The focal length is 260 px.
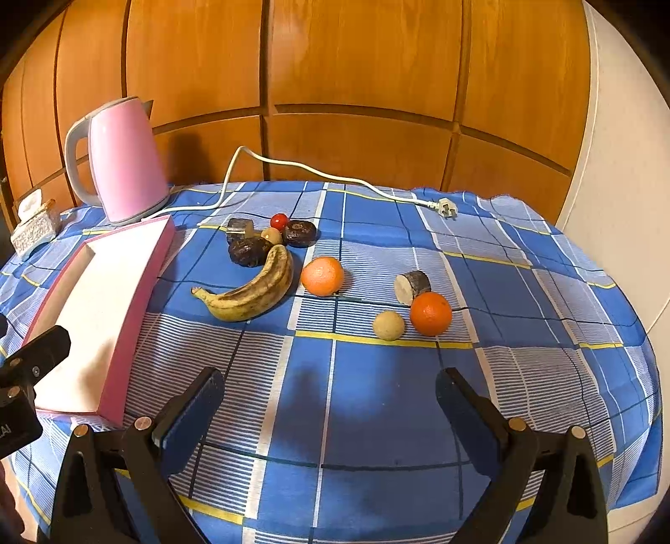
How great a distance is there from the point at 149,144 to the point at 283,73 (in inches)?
11.10

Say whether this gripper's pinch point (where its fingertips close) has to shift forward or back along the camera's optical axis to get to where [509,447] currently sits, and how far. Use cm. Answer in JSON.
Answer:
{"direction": "back", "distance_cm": 7.7}

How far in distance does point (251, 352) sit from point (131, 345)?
115mm

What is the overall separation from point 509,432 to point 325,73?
544 mm

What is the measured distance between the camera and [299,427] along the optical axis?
0.155 meters

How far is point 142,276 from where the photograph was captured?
0.215 m

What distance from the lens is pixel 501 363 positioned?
0.194 meters

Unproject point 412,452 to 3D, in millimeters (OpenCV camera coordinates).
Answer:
(55, 106, 142)

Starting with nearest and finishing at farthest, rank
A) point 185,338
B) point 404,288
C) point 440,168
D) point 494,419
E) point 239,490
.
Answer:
1. point 494,419
2. point 239,490
3. point 185,338
4. point 404,288
5. point 440,168

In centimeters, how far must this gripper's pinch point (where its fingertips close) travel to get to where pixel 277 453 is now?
7.5

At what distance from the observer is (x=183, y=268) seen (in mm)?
271

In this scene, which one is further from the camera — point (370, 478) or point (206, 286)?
point (206, 286)

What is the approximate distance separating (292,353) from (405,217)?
0.298m

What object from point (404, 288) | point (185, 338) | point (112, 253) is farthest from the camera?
point (112, 253)

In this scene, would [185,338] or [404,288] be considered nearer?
[185,338]

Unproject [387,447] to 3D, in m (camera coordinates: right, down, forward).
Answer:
(0.038, 0.102, 0.145)

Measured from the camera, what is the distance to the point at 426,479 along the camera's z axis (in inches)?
4.95

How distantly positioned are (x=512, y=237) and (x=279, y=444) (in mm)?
482

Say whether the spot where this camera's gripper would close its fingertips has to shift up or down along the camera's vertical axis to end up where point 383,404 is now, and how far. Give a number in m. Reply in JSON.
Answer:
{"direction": "down", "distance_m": 0.044}

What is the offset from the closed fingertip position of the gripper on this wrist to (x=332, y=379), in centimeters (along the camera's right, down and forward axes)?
(0.1, 2.8, 5.6)

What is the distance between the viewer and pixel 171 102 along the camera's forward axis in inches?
14.60

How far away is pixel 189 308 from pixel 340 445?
18.7 cm

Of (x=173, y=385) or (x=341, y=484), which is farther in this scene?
(x=173, y=385)

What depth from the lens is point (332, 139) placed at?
0.447 metres

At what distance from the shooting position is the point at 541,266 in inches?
12.64

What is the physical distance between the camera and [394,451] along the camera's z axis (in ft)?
0.467

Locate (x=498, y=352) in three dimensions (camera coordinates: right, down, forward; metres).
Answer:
(0.161, 0.058, 0.204)
